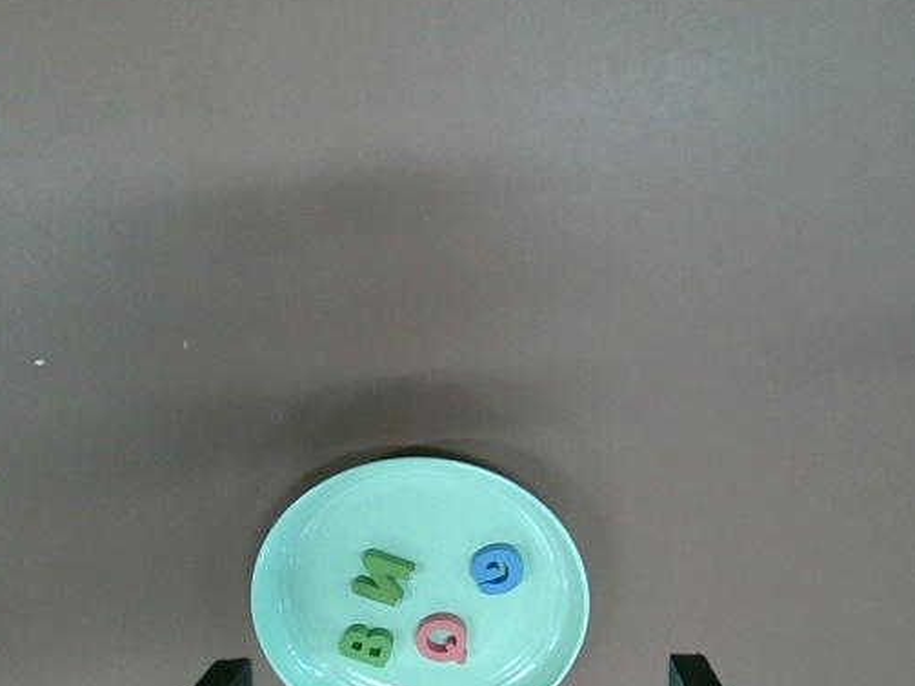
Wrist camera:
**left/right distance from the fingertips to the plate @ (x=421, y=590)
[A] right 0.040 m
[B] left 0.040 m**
B

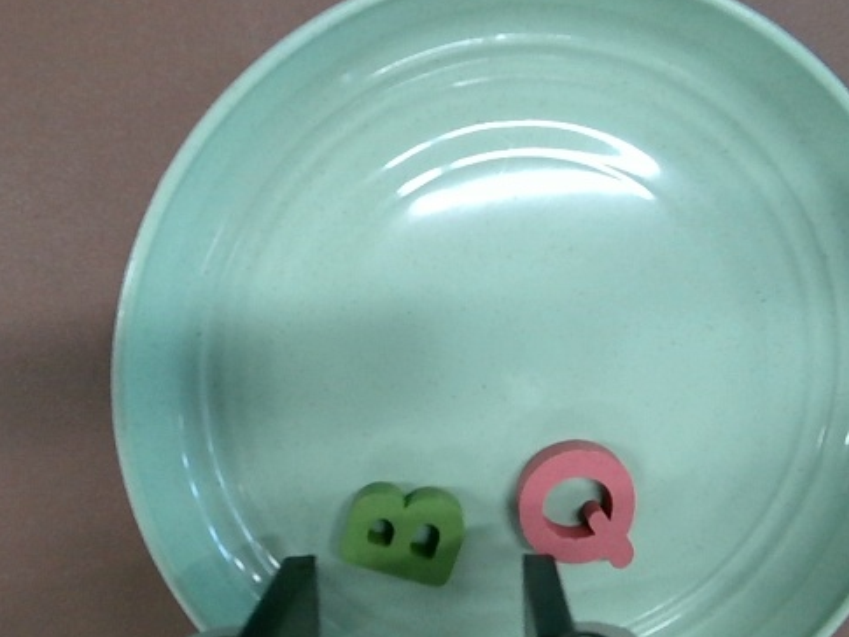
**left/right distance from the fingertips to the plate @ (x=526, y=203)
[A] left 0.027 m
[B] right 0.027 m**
B

